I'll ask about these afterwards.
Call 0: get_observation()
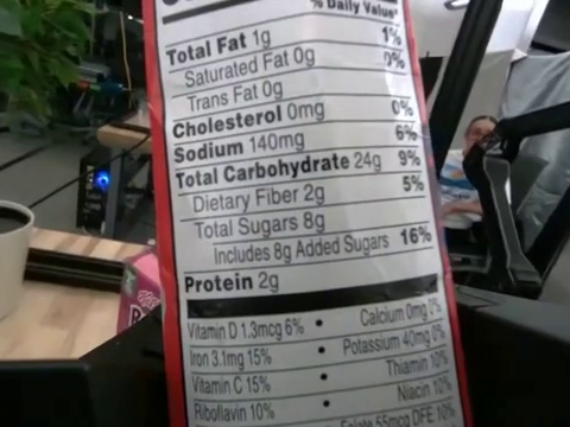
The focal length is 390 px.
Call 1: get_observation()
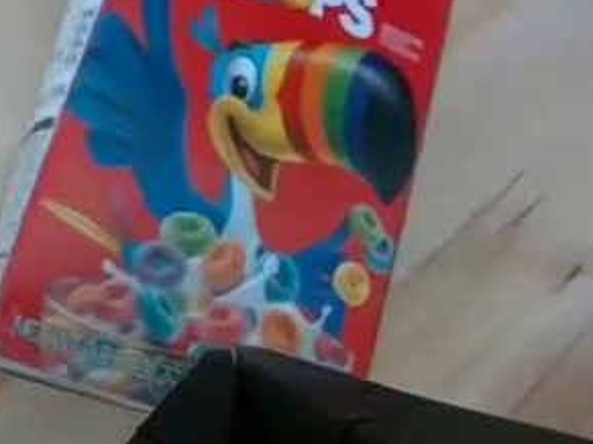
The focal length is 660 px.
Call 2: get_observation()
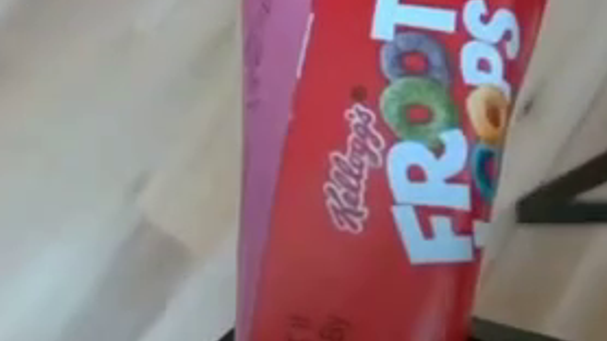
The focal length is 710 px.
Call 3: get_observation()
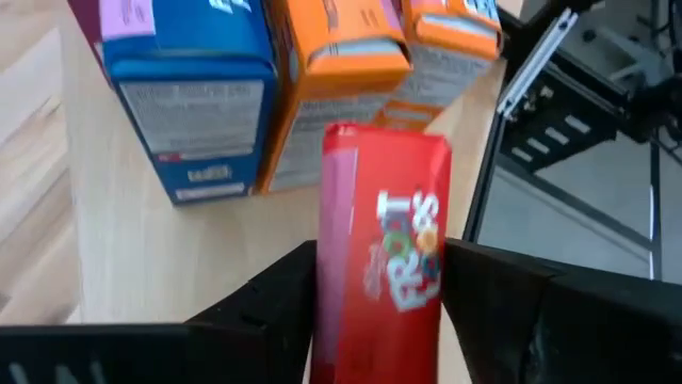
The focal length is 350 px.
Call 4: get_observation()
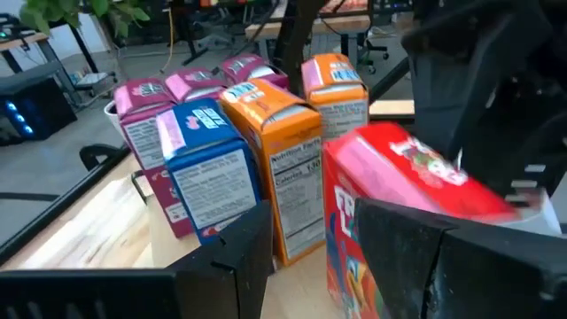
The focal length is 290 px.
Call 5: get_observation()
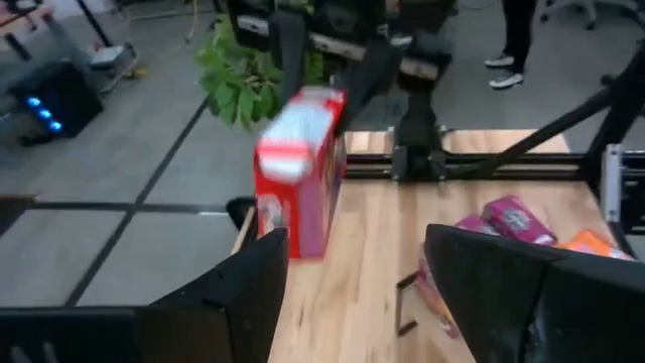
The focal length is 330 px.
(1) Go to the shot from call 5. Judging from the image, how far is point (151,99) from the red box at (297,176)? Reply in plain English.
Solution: Close to 3612 millimetres.
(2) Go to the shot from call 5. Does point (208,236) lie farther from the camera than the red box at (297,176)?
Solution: yes
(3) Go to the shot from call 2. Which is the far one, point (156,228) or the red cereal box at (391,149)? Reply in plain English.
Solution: Point (156,228) is further.
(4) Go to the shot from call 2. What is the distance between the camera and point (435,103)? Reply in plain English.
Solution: Somewhere near 79 millimetres.
